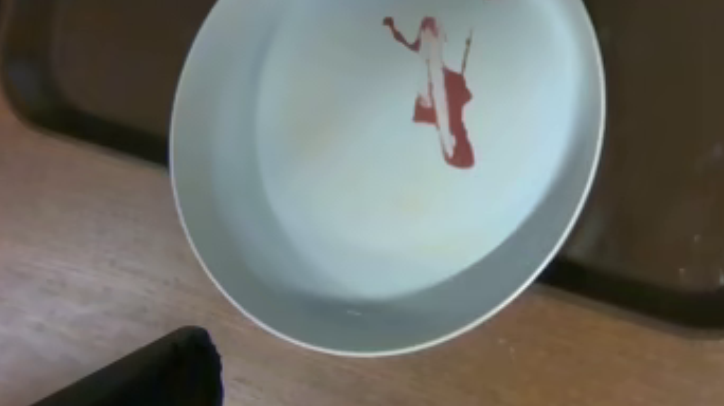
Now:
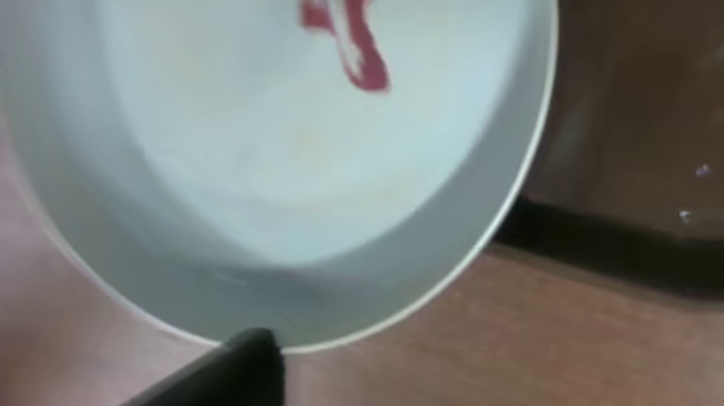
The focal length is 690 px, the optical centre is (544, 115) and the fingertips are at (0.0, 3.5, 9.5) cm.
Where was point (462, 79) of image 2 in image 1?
[529, 162]
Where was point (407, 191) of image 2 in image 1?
[477, 245]
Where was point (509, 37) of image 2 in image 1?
[566, 135]
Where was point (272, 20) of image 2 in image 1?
[389, 115]
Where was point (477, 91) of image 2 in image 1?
[539, 172]
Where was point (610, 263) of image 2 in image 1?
[627, 311]
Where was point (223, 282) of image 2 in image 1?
[320, 310]
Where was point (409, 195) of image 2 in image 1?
[478, 248]
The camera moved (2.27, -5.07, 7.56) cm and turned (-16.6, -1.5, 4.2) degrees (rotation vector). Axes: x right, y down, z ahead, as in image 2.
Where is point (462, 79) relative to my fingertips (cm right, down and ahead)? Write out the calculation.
Same point in image 1: (529, 162)
Lens distortion: small
Corrected for the turn = (529, 162) rotated by (16.6, 1.5, -4.2) degrees = (543, -40)
Parallax in y = -40 - 79 = -119 px
Pixels from centre = -40 - 115 = -155 px
Depth = (focal length × move down - pixels from centre × move ahead) / parallax = (690 × (-5.07) - (-155) × 7.56) / (-119) = (-3498.3 - (-1171.8)) / (-119) = -2326.5 / (-119) = 19.6 cm
Right of the camera = (x - centre x) × depth / focal length = (462 - 544) × 19.6 / 690 = -2.3 cm
Down from the camera = (y - centre y) × depth / focal length = (79 - 115) × 19.6 / 690 = -1.0 cm
From the fingertips = (right, down, depth) - fingertips = (-2.3, -1.0, 19.6) - (0.0, 3.5, 9.5) = (-2.3, -4.5, 10.1) cm
Between the fingers? no
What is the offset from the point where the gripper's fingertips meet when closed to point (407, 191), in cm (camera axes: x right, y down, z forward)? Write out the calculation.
Same point in image 1: (477, 245)
Lens distortion: small
Corrected for the turn = (477, 245) rotated by (16.6, 1.5, -4.2) degrees = (498, 47)
Parallax in y = 47 - 191 = -144 px
Pixels from centre = 47 - 115 = -68 px
Depth = (focal length × move down - pixels from centre × move ahead) / parallax = (690 × (-5.07) - (-68) × 7.56) / (-144) = (-3498.3 - (-514.08)) / (-144) = -2984.22 / (-144) = 20.7 cm
Right of the camera = (x - centre x) × depth / focal length = (407 - 544) × 20.7 / 690 = -4.1 cm
Down from the camera = (y - centre y) × depth / focal length = (191 - 115) × 20.7 / 690 = 2.3 cm
From the fingertips = (right, down, depth) - fingertips = (-4.1, 2.3, 20.7) - (0.0, 3.5, 9.5) = (-4.1, -1.2, 11.2) cm
Between the fingers? no
